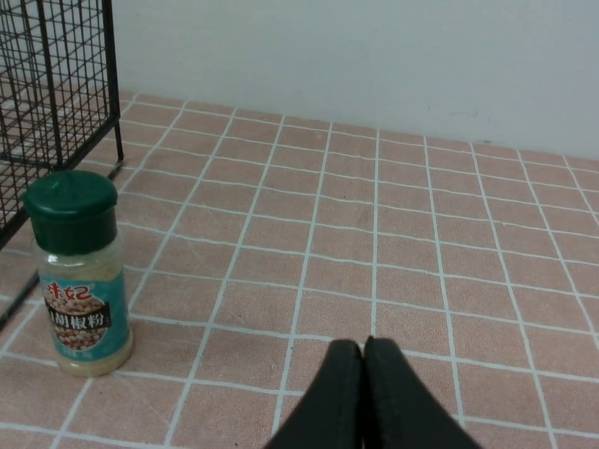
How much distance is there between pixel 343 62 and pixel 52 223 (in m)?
0.379

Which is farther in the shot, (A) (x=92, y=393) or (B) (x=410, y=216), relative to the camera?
(B) (x=410, y=216)

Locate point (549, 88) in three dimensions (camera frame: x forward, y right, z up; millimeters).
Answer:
(545, 246, 134)

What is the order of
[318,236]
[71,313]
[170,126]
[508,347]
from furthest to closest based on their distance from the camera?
[170,126]
[318,236]
[508,347]
[71,313]

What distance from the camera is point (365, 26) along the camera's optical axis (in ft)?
1.760

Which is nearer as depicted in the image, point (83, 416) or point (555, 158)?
point (83, 416)

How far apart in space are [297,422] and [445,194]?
1.419 ft

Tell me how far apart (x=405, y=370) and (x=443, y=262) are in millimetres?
323

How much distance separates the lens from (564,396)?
31.4cm

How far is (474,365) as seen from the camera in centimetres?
32.9

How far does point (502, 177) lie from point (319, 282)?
248mm

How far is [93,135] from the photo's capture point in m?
0.440

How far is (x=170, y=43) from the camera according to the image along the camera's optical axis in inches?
22.57

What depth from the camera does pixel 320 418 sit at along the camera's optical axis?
0.082 meters

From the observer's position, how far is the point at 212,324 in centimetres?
34.0

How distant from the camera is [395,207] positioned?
466mm

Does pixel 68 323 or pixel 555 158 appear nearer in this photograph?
pixel 68 323

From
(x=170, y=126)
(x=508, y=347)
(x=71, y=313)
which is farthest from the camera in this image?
(x=170, y=126)

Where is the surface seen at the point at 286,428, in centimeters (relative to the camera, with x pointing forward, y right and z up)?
(8.1, -0.2, -2.9)

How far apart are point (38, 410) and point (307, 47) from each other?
0.400 metres

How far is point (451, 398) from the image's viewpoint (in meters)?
0.307

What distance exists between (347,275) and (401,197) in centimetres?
12.2

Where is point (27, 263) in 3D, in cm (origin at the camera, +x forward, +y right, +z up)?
(37.1, -16.9, -2.5)
